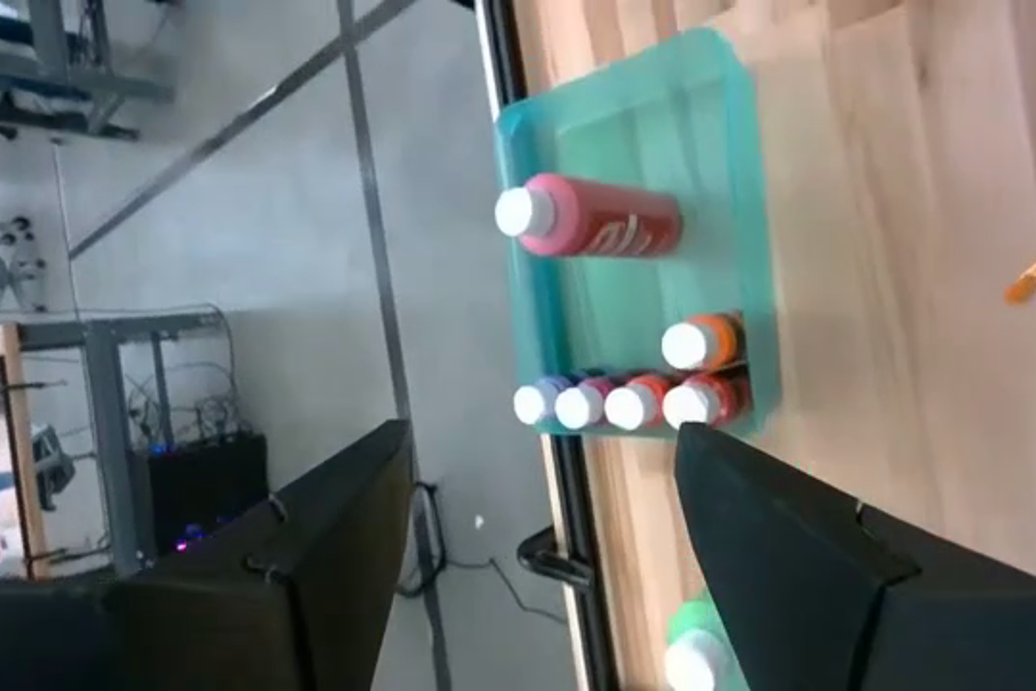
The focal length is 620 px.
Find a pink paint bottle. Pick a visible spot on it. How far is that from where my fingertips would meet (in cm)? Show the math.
Where the fingertips would meet: pixel (554, 459), depth: about 11.0 cm
Pink paint bottle: pixel (572, 217), depth: about 36.1 cm
Forward = object depth - fingertip depth = 36.1 - 11.0 = 25.1 cm
Right of the fingertips: about 3.4 cm
Down from the fingertips: about -9.6 cm
Distance = sqrt(forward^2 + right^2 + down^2) = sqrt(25.1^2 + 3.4^2 + (-9.6)^2) = 27.1 cm
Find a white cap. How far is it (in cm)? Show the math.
Pixel: (524, 212)
Edge pixels: (495, 212), (553, 212)
Apparent size = 553 - 495 = 58 px
True size: about 3.3 cm
Depth = focal length * true size / apparent size = 620 * 3.3 / 58 = 35.3 cm
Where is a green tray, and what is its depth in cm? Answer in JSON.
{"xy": [649, 125], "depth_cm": 46.9}
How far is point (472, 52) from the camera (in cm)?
169.0
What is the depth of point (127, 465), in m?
2.357
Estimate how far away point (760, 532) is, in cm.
7.9
